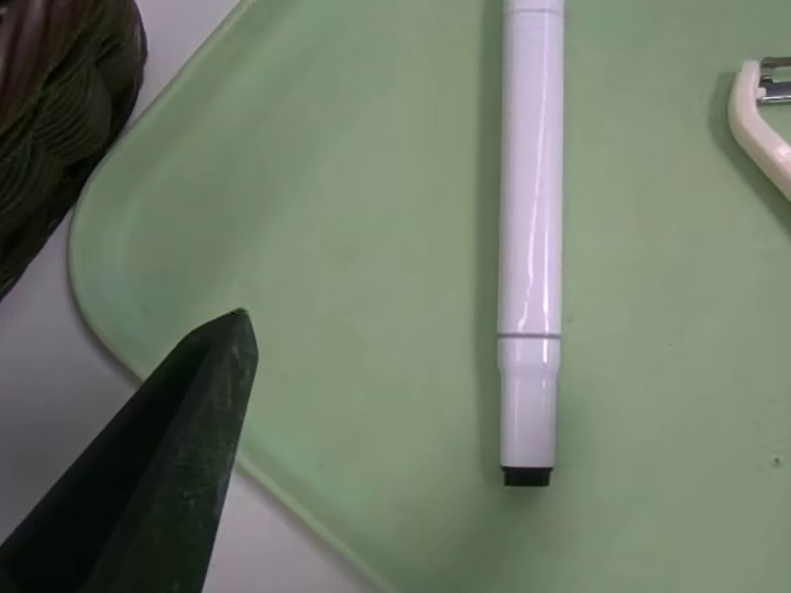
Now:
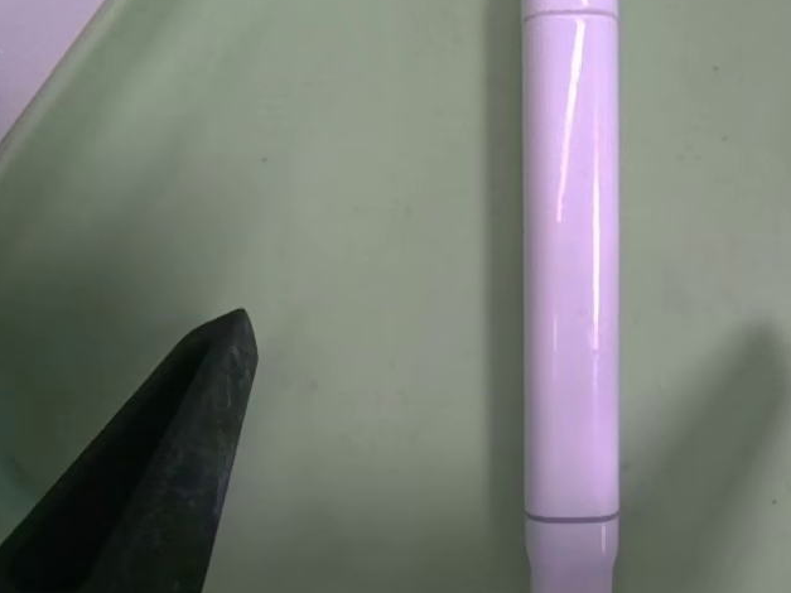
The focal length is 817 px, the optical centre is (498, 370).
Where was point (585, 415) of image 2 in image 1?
[539, 266]
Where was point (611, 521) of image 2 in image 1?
[556, 340]
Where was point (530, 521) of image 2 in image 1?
[500, 339]
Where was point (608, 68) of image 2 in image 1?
[557, 47]
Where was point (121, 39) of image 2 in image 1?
[246, 29]
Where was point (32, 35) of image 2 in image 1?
[185, 29]
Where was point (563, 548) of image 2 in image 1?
[523, 356]
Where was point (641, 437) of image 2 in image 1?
[581, 298]
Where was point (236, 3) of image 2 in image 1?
[320, 10]
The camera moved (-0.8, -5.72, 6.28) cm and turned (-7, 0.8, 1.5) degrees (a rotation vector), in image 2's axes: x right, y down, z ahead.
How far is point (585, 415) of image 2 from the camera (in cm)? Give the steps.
Match in image 1: (539, 266)
Lens distortion: small
With the camera's turn undone = (539, 266) rotated by (7, -0.8, -1.5) degrees = (524, 162)
Parallax in y = 162 - 415 = -253 px
Pixels from centre = 162 - 370 = -208 px
Depth = (focal length · move down - pixels from centre · move ahead) / parallax = (817 · (-5.72) - (-208) · 6.28) / (-253) = (-4673.24 - (-1306.24)) / (-253) = -3367 / (-253) = 13.3 cm
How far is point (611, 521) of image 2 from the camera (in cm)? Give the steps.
Match in image 1: (556, 340)
Lens distortion: small
With the camera's turn undone = (556, 340) rotated by (7, -0.8, -1.5) degrees = (543, 238)
Parallax in y = 238 - 521 = -283 px
Pixels from centre = 238 - 370 = -132 px
Depth = (focal length · move down - pixels from centre · move ahead) / parallax = (817 · (-5.72) - (-132) · 6.28) / (-283) = (-4673.24 - (-828.96)) / (-283) = -3844.28 / (-283) = 13.6 cm
